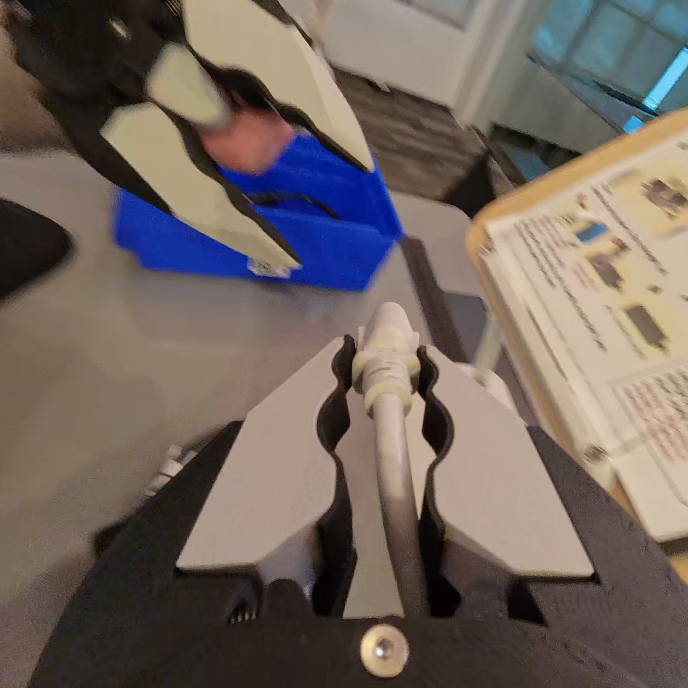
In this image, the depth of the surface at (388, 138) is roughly 3.925 meters.
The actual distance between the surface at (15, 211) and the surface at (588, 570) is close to 0.556 meters.
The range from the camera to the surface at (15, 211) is 0.442 meters.
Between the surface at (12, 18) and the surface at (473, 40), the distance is 5.726 meters.
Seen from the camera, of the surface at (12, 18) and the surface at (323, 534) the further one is the surface at (12, 18).
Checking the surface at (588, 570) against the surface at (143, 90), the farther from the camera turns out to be the surface at (143, 90).
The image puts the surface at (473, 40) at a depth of 4.623 meters.
